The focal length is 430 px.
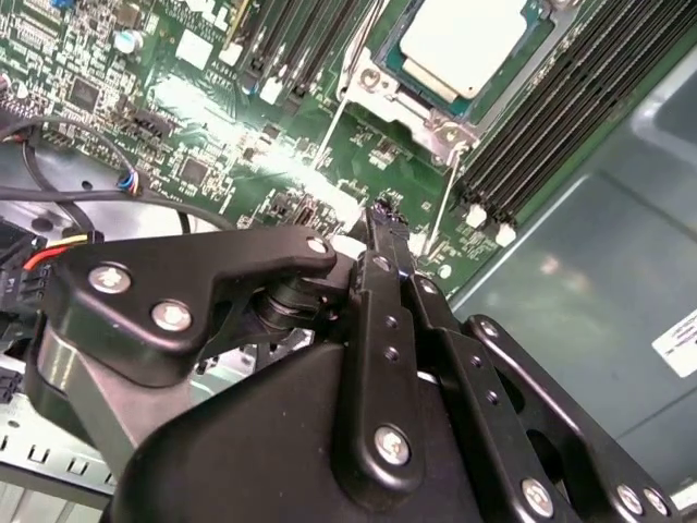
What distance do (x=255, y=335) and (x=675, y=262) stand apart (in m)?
0.149

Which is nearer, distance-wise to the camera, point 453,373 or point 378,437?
point 378,437

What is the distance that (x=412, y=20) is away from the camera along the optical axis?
179 millimetres

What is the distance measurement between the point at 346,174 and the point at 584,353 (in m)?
0.134

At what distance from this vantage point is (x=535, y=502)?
6.5 cm

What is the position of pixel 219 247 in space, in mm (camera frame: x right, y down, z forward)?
(-28, -2, 93)

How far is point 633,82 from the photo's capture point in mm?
196

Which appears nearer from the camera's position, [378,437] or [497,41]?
[378,437]

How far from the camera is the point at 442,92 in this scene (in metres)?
0.193

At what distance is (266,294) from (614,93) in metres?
0.191

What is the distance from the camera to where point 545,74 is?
19.6 cm

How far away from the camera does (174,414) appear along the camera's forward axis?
0.066m

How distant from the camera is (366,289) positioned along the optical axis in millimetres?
105

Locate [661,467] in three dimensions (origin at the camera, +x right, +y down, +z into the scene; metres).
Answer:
(0.093, 0.062, 0.126)

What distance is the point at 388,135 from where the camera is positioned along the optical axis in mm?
211

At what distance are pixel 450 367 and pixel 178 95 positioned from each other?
0.178 m

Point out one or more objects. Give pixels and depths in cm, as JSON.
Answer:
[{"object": "green motherboard", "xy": [207, 130], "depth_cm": 20.9}, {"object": "cpu cover", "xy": [419, 113], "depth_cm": 19.8}]

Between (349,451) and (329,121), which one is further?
(329,121)
